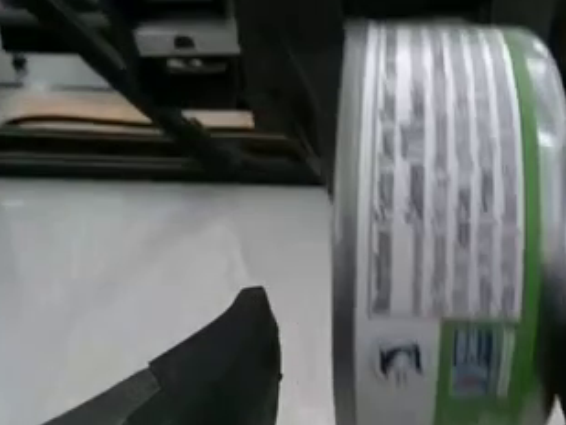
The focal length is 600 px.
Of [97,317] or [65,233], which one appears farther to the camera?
[65,233]

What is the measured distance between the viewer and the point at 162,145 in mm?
620

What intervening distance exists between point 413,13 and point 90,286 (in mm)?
355

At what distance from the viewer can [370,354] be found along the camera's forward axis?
0.09 meters

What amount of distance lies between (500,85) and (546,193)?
0.067 ft

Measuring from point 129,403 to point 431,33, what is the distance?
7.8cm

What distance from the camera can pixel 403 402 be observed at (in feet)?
0.31

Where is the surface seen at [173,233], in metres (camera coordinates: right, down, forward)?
(-0.092, 0.018, 0.533)

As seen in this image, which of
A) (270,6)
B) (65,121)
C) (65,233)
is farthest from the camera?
(65,121)

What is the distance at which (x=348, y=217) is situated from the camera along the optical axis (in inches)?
3.57

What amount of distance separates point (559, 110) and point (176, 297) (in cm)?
40.2

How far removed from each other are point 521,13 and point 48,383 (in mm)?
349

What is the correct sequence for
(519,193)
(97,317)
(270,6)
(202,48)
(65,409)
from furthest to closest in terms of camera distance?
(97,317) → (65,409) → (202,48) → (270,6) → (519,193)

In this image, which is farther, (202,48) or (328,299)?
(328,299)

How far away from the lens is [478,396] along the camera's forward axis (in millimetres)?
91

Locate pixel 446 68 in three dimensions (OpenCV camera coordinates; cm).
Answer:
(2.8, -2.4, 9.8)

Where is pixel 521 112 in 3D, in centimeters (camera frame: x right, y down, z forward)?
(3.8, -1.6, 9.1)

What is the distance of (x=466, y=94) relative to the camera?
0.09 m

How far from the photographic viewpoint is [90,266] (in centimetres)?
48.9

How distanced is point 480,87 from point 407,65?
13 mm

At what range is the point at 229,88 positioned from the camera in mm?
211

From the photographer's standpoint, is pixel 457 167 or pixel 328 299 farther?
pixel 328 299

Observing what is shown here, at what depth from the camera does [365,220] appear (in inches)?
3.53
